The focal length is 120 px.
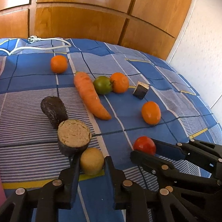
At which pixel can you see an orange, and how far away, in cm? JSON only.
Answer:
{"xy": [119, 82], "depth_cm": 21.4}

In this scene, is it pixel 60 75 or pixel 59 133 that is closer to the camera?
pixel 59 133

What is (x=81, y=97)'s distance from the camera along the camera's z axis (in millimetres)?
179

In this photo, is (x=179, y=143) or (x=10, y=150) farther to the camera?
(x=179, y=143)

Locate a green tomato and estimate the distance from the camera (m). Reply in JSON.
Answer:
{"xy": [102, 84], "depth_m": 0.197}

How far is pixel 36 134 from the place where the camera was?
0.397 ft

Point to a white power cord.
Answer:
(45,48)

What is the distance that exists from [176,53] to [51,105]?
80.3 cm

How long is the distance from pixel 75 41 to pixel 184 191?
470mm

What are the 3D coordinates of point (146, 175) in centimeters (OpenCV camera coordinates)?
(4.7, 7.7, 13.0)

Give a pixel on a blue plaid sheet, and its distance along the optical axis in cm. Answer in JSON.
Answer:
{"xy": [28, 82], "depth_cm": 18.1}

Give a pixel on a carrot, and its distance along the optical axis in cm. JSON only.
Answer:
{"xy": [90, 96], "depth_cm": 17.3}

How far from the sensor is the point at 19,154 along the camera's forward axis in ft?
0.317

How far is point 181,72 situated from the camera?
636 millimetres

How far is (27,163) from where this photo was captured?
0.095m

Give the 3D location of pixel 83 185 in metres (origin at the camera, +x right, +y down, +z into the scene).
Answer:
(-0.025, 0.073, 0.101)

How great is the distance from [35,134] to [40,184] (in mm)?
61

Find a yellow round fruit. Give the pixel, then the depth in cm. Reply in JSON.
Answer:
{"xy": [91, 160], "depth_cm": 10.0}

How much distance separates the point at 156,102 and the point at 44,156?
23.2cm

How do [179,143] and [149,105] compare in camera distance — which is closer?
[179,143]

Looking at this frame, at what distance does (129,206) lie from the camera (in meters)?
0.054

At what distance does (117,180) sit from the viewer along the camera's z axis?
7.8 centimetres

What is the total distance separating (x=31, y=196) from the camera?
5.1 centimetres
